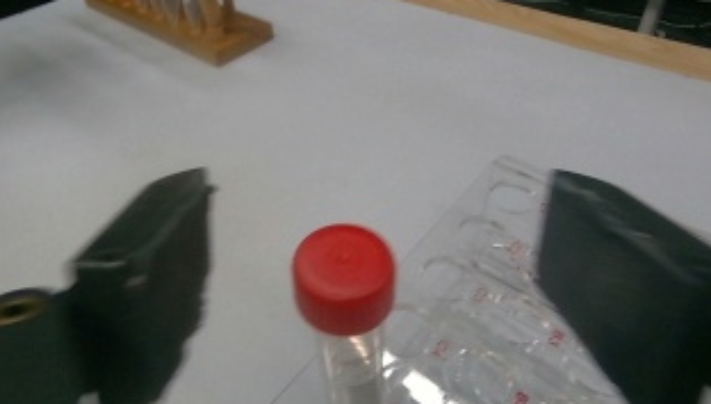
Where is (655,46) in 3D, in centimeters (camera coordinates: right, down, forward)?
(26.7, -13.9, 45.0)

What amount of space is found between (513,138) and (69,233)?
281mm

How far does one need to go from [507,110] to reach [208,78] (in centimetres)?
23.6

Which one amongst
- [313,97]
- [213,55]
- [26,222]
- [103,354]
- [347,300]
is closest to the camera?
[103,354]

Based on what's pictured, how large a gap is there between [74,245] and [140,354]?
0.800ft

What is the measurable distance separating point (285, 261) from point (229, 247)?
0.111ft

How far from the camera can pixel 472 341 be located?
0.15 metres

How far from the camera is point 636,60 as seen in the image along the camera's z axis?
0.43 m

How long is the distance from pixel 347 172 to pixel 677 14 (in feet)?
6.37

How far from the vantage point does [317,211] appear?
0.29 meters

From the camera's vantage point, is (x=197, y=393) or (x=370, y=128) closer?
(x=197, y=393)

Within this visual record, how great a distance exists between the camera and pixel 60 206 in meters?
0.29

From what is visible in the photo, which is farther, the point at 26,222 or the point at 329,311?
the point at 26,222

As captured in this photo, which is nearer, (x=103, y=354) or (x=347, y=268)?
(x=103, y=354)

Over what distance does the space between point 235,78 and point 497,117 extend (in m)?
0.21

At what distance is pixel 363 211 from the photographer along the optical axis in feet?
0.94

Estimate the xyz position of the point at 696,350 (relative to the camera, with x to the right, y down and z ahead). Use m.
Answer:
(0.045, 0.019, 0.069)

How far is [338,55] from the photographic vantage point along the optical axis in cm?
41.8

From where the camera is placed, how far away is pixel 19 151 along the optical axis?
0.34 m

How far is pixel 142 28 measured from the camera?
0.47 meters

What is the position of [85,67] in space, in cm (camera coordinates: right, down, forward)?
(-24.2, -12.0, 42.2)

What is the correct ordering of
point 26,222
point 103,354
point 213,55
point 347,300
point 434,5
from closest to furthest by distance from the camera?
point 103,354
point 347,300
point 26,222
point 213,55
point 434,5

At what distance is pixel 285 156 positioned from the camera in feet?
1.06
